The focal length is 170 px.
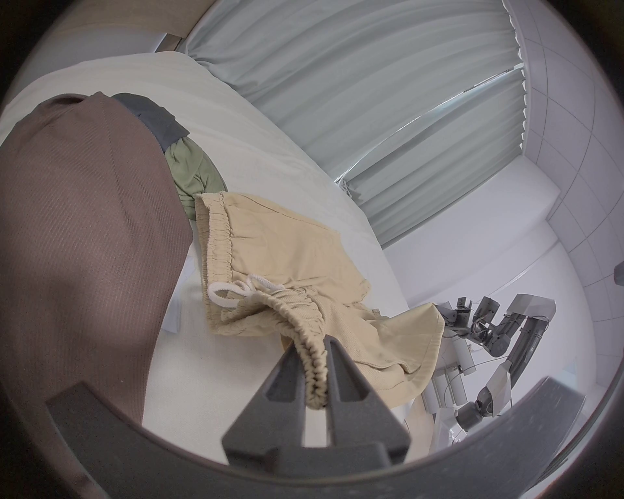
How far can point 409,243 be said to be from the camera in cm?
205.3

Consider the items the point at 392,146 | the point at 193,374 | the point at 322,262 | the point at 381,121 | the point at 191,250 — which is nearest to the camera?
the point at 193,374

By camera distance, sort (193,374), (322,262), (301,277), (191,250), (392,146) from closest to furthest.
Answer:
(193,374) < (191,250) < (301,277) < (322,262) < (392,146)

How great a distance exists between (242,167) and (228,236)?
0.240m

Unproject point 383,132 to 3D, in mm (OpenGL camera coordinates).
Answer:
(530, 876, -1045)

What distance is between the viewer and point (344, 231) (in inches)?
27.54

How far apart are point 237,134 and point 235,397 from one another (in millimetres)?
570

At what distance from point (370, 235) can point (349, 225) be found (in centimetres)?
46.1

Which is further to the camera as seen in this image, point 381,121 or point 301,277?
point 381,121

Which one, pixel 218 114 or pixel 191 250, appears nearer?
pixel 191 250

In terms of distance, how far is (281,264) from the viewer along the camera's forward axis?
0.252 metres

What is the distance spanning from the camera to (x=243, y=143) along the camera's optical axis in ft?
1.328

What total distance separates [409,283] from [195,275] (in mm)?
2274

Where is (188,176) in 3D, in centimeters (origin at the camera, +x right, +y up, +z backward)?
(-16.0, 9.5, -17.7)

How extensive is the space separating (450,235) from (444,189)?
569 millimetres

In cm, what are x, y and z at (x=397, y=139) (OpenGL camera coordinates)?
(67.3, 86.5, -109.3)

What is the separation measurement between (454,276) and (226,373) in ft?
7.636

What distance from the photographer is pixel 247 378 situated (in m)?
0.148

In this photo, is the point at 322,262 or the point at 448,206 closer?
the point at 322,262

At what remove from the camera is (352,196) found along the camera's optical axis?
1531mm

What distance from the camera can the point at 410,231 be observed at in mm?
2073

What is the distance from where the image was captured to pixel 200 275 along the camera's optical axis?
0.565ft

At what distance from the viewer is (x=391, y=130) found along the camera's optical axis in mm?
1033
